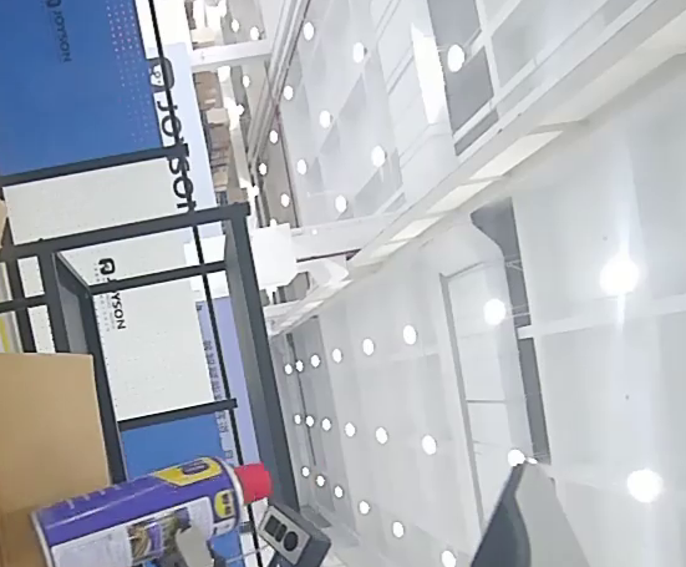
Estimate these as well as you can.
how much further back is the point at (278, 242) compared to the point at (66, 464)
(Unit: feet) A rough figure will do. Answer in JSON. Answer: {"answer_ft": 17}
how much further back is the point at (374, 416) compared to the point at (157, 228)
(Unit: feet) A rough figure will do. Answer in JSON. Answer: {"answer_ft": 18}
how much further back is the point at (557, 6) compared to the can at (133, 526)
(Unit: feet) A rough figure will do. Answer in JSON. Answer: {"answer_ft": 14}
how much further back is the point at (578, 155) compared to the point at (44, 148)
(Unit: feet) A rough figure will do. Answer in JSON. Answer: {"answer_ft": 5}
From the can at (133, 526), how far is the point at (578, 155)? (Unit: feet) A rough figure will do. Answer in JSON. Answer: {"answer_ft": 16}
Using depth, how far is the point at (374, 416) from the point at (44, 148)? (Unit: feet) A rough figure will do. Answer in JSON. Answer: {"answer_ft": 14}
